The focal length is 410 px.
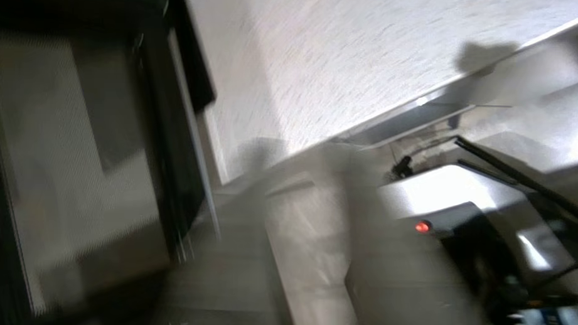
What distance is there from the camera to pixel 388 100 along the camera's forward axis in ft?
1.120

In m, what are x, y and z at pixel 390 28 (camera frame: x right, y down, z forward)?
(0.081, -0.107, 0.332)

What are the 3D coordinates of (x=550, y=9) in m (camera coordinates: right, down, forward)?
(0.165, -0.096, 0.265)

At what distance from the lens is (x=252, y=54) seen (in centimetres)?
42.8

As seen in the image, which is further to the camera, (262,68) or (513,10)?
(262,68)

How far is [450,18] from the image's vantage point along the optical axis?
0.994 ft

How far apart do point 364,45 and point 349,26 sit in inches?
0.87

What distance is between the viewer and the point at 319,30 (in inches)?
14.63

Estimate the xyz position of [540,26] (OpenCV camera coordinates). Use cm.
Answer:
(16.2, -8.8, 27.0)

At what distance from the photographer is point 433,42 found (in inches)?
12.29

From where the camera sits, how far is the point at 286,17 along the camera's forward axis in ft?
1.287

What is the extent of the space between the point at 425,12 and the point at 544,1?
0.250 ft

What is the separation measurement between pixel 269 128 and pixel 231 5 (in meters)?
0.139

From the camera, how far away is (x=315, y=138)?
39.4 cm

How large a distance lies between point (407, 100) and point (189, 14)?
0.291 m

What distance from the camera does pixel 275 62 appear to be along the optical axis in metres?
0.410

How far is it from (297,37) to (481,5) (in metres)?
0.161

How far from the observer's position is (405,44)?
1.069 feet

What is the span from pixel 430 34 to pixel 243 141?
0.227 meters

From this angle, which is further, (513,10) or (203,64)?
(203,64)
